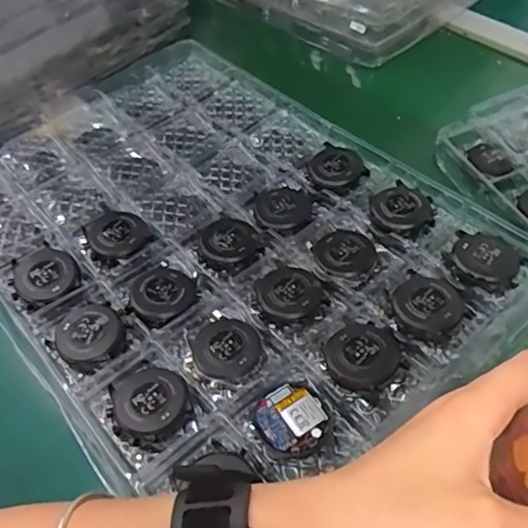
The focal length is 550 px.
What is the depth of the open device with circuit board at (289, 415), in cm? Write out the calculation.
Endpoints: (272, 390), (313, 452)
Real span ≈ 4.3 cm
Span in pixels = √((313 - 272)² + (452 - 390)²) = 74 px
Depth = focal length × real span / span in pixels = 550 × 4.3 / 74 = 32.0 cm
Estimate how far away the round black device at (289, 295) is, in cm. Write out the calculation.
Endpoints: (255, 295), (325, 295)
Real span ≈ 4.8 cm
Span in pixels = 325 - 255 = 70 px
Depth = focal length × real span / span in pixels = 550 × 4.8 / 70 = 37.7 cm
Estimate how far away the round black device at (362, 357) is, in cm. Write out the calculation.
Endpoints: (323, 357), (402, 357)
Real span ≈ 4.8 cm
Span in pixels = 402 - 323 = 79 px
Depth = focal length × real span / span in pixels = 550 × 4.8 / 79 = 33.4 cm
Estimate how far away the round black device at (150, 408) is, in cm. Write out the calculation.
Endpoints: (111, 401), (189, 402)
Real span ≈ 4.7 cm
Span in pixels = √((189 - 111)² + (402 - 401)²) = 78 px
Depth = focal length × real span / span in pixels = 550 × 4.7 / 78 = 33.1 cm
